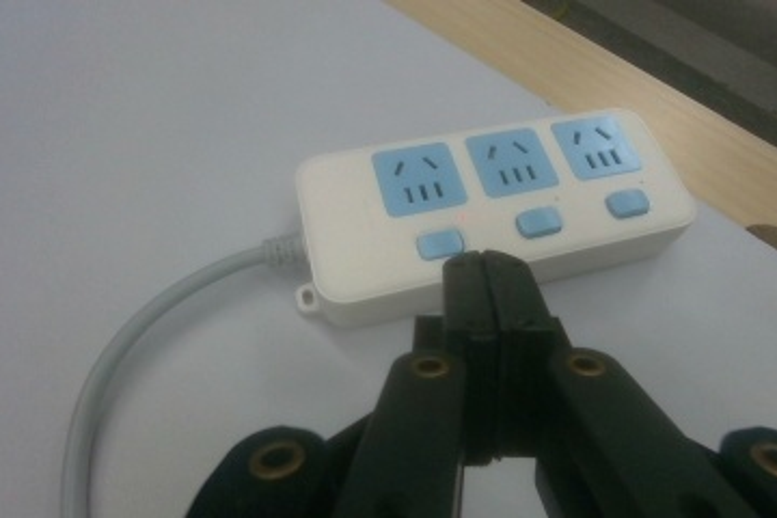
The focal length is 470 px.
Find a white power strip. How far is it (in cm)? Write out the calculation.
Pixel: (555, 191)
Edges: (308, 246), (678, 180)
Apparent size = √((678 − 308)² + (246 − 180)²) = 376 px
True size ≈ 16.4 cm
Distance = focal length × true size ÷ apparent size = 470 × 16.4 ÷ 376 = 20.5 cm
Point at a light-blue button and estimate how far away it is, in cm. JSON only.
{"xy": [540, 221], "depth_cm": 19.1}
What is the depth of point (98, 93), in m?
0.246
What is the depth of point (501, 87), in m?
0.274
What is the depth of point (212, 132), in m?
0.240
